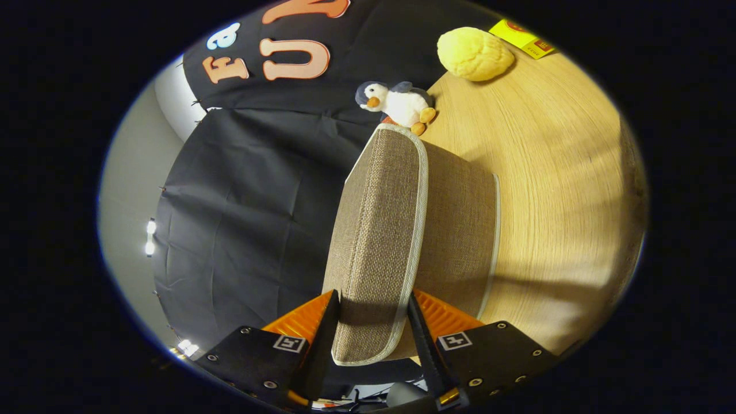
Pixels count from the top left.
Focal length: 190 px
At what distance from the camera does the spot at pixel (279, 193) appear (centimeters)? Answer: Looks like 86.3 centimeters.
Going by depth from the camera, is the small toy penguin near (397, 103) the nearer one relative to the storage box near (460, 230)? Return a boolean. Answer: false
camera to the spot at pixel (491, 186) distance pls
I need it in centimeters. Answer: Approximately 21.7 centimeters.
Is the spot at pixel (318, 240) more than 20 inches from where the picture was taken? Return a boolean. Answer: true
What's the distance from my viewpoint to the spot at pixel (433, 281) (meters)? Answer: Roughly 0.167 meters from the viewpoint.
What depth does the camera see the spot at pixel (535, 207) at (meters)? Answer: I'd estimate 0.162 meters.
